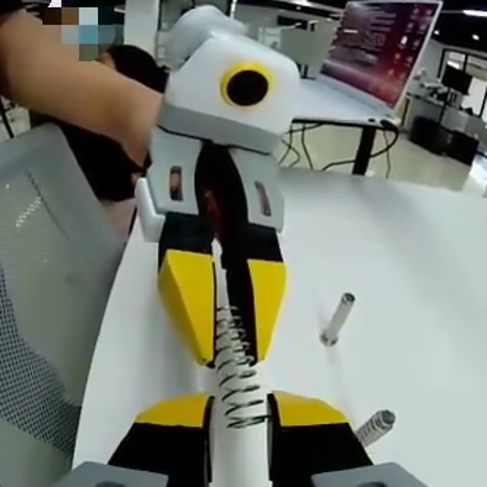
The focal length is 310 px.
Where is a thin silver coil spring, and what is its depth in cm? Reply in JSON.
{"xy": [236, 372], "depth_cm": 12.4}
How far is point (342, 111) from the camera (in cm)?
44.1
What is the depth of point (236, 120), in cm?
16.4
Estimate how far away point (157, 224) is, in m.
0.15
